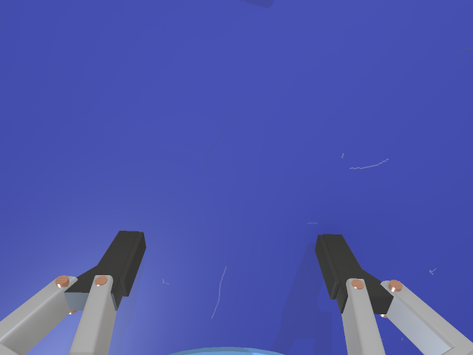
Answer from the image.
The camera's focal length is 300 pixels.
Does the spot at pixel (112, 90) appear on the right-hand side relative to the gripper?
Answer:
No.
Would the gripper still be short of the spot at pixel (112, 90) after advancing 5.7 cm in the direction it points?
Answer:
No.
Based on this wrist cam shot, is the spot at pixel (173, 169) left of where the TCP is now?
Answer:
Yes.
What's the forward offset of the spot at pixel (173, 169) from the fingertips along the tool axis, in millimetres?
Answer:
16 mm ahead.
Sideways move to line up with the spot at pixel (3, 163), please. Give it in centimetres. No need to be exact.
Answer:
Something like 12 cm to the left.
